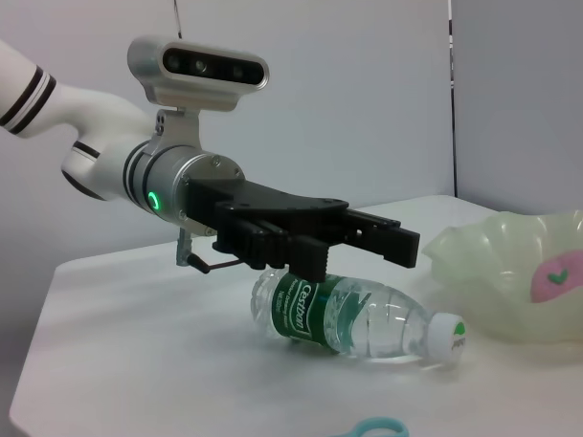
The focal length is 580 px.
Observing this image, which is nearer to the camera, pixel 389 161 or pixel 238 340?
pixel 238 340

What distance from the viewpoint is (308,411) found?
40.0 cm

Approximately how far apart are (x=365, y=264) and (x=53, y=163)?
17.54 inches

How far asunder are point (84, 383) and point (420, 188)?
0.627 m

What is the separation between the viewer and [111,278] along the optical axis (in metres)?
0.715

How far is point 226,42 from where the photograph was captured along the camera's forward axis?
811 mm

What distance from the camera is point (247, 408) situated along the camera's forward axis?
0.412 meters

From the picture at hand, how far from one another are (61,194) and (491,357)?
0.611 metres

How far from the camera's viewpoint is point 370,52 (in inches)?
33.86

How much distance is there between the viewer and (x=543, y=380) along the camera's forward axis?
40.4cm

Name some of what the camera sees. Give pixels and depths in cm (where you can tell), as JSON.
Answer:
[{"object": "fruit plate", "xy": [505, 275], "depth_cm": 56.1}, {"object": "clear bottle", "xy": [353, 321]}]

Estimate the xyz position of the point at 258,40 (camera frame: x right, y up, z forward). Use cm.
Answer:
(-4.6, 25.1, 81.9)

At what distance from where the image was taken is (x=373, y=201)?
3.046 ft

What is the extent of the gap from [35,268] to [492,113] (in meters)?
0.679

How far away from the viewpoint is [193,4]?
78.8 cm

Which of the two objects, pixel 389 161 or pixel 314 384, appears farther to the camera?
pixel 389 161

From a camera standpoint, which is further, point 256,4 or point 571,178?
point 256,4

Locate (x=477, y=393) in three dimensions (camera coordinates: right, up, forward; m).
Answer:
(0.127, -0.120, 0.398)
